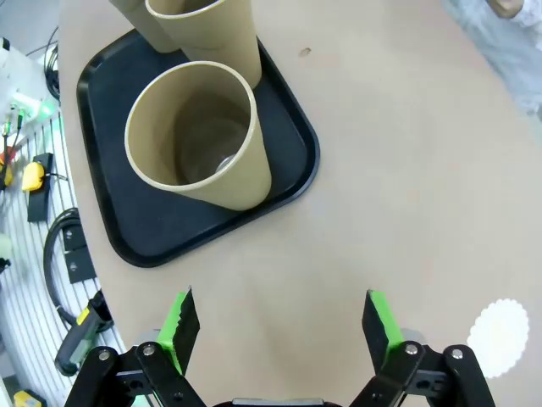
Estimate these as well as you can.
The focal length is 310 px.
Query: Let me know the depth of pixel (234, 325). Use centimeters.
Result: 30.9 cm.
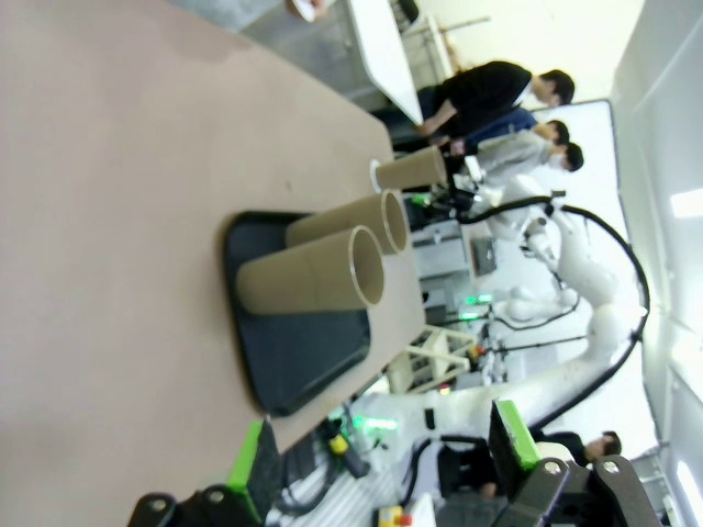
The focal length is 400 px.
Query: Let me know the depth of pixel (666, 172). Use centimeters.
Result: 272.2 cm.
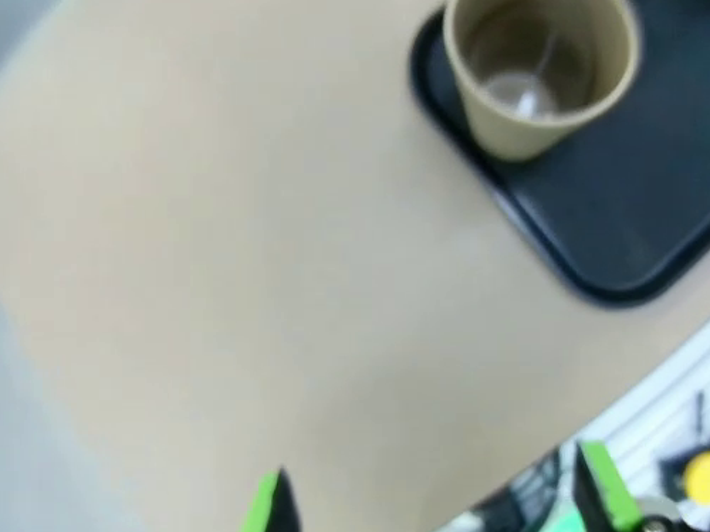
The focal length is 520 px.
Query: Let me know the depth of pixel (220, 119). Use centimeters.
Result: 39.3 cm.
